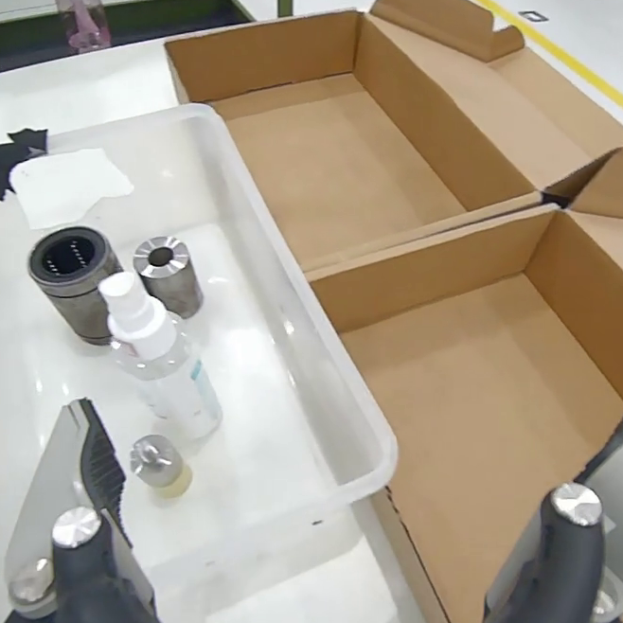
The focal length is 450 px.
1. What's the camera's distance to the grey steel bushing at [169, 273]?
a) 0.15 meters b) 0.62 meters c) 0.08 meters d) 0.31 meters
d
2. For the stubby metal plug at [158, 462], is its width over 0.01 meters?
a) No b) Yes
b
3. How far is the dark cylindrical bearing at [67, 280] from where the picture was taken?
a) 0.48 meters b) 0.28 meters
b
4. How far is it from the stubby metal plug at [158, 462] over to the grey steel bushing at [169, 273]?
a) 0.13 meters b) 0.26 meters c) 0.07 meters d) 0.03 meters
a
